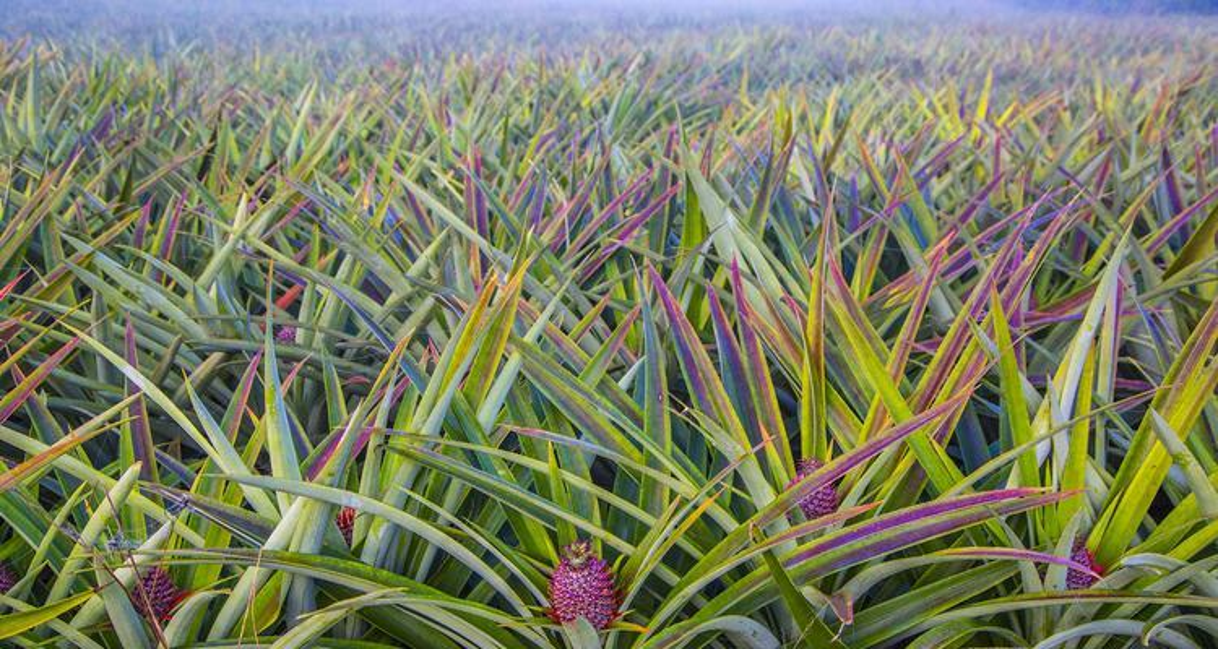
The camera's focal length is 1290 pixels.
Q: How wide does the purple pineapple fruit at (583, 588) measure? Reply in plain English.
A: My estimate is 0.08 metres.
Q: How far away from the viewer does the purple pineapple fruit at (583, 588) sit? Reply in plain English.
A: Around 1.70 metres.
